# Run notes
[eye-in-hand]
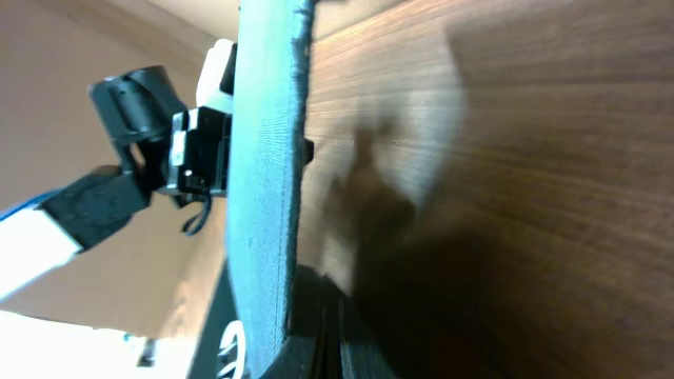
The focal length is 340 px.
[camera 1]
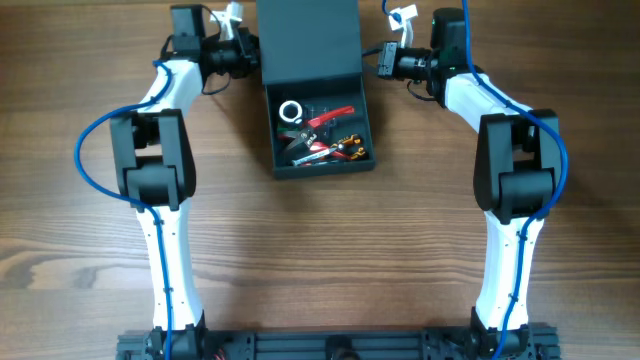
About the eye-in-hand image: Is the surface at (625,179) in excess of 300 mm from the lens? Nope.
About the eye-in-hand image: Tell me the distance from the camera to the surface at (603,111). 144 mm.
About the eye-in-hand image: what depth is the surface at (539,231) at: 152 mm.
